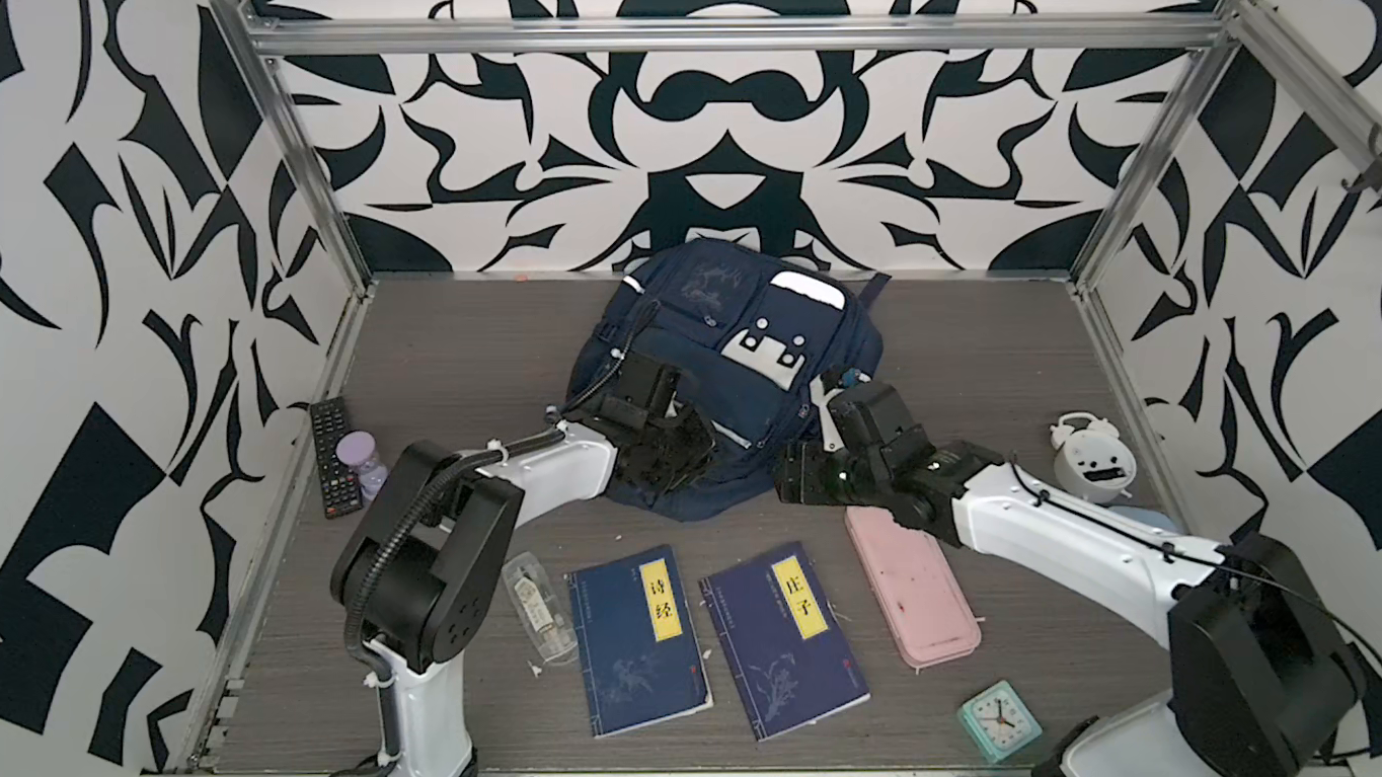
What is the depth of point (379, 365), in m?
1.192
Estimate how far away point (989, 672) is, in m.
0.857
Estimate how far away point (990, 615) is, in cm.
89.3
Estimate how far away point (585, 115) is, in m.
1.071
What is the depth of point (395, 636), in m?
0.511
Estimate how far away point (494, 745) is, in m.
0.813
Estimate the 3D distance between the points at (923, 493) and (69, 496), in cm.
74.9
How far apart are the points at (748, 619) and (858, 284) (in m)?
0.591
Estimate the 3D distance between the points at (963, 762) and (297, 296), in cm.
103.0
